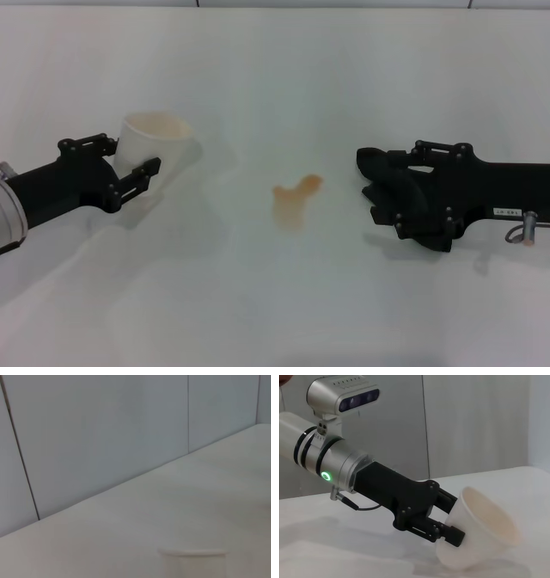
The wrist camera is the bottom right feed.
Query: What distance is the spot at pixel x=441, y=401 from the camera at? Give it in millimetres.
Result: Its depth is about 1640 mm.
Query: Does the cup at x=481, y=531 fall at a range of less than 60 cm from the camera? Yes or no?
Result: Yes.
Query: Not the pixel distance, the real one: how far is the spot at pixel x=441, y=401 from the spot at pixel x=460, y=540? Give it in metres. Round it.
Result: 1.31 m or so.
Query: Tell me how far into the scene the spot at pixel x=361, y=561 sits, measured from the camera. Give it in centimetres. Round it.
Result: Maybe 48 cm.
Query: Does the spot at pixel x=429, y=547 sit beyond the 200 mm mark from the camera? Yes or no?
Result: Yes.
